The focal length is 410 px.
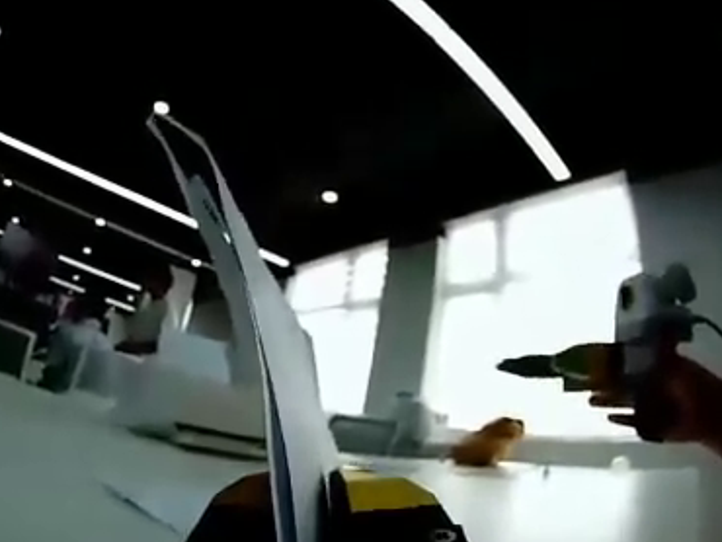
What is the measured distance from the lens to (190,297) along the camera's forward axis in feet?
18.005

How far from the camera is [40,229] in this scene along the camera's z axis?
448.2 cm

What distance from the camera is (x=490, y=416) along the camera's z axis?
8.553 ft

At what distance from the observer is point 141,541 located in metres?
0.211

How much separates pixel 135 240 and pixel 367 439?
4841 mm

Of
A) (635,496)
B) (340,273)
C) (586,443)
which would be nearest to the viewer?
(635,496)

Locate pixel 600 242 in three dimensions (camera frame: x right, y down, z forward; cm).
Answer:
(162.6, -19.3, 245.0)

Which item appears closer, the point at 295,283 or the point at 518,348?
the point at 518,348

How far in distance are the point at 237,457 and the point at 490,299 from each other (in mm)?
2552

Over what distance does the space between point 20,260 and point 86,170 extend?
153.7 centimetres

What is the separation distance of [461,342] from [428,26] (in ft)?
7.256

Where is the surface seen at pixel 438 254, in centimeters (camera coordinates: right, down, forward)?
(68.1, -14.6, 359.0)

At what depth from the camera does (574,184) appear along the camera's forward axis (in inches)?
108.07

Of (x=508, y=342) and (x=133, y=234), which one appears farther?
(x=133, y=234)

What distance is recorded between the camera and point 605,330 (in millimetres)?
2215

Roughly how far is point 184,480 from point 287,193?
3.860 m

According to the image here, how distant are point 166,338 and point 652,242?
2.661 m

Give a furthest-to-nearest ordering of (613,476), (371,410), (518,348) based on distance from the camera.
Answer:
(371,410) → (518,348) → (613,476)

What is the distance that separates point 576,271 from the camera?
252.7 cm

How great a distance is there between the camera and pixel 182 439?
687mm

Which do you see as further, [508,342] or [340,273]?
[340,273]

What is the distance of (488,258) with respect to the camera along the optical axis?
124.12 inches

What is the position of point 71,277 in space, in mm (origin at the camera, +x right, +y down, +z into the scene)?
(-3965, 83, 4656)
